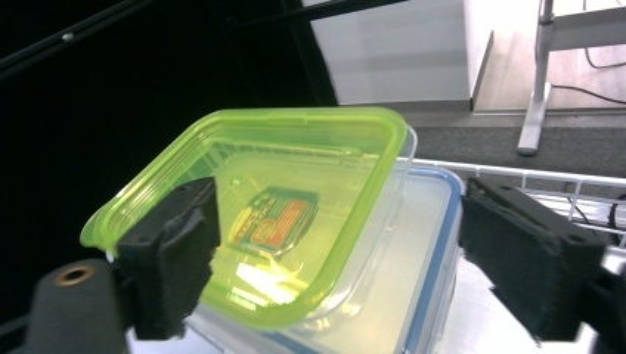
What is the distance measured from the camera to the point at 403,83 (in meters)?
1.71

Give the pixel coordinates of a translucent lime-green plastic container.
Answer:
(259, 221)

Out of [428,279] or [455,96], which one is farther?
[455,96]

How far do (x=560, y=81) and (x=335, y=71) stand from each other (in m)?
1.11

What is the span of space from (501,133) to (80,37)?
163.6 cm

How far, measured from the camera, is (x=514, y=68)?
1.74m

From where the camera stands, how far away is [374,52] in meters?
1.65

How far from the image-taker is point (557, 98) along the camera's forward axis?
1480 mm

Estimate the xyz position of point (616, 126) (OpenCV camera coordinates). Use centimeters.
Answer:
(121.9, -20.3, 127.9)

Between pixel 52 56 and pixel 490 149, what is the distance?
1.61 m

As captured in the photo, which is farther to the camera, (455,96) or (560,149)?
(455,96)

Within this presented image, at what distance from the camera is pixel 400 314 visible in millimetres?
135

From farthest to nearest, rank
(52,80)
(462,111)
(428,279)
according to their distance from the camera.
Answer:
(462,111)
(52,80)
(428,279)

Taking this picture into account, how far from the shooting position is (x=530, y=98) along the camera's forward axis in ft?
5.02

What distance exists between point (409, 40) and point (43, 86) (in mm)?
1426

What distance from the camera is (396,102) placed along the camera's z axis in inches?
71.41

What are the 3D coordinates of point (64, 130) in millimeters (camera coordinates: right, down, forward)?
(-733, -136, 940)

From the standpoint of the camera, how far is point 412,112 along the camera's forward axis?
5.814ft
